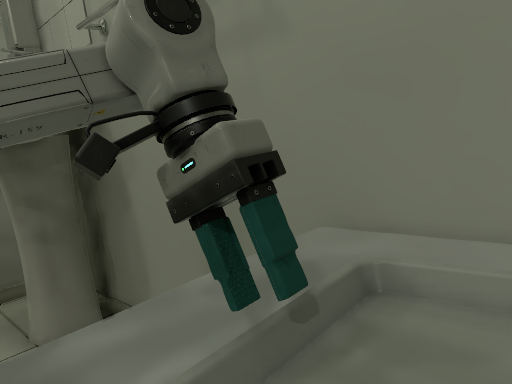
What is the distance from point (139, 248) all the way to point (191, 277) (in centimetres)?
28.4

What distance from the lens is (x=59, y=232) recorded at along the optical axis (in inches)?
56.96

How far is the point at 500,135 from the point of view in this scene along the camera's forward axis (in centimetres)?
54.3

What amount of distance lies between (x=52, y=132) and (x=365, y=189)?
498mm

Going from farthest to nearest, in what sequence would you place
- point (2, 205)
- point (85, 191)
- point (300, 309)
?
point (2, 205) > point (85, 191) > point (300, 309)

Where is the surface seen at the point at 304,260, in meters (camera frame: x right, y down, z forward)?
(0.065, 0.092, 0.562)

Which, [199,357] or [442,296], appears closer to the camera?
[199,357]

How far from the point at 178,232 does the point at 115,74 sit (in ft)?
2.757

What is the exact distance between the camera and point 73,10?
133.4cm

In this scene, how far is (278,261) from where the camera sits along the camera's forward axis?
0.301 metres

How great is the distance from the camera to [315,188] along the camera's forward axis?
0.782m

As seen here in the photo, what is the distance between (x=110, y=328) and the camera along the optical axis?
1.431 feet

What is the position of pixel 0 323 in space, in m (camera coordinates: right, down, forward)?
(-1.021, 0.526, 1.674)

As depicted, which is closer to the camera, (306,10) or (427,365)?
(427,365)

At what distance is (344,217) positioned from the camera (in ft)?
2.454

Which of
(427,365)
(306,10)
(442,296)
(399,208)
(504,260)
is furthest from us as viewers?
(306,10)

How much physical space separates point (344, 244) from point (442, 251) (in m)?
0.135

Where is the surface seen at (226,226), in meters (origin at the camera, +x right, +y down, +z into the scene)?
(-0.025, 0.029, 0.356)

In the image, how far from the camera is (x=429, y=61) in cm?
58.8

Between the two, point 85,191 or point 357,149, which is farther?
point 85,191

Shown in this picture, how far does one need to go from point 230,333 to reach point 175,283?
2.909 feet

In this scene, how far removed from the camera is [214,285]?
51.8 centimetres

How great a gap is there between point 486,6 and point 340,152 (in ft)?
0.971
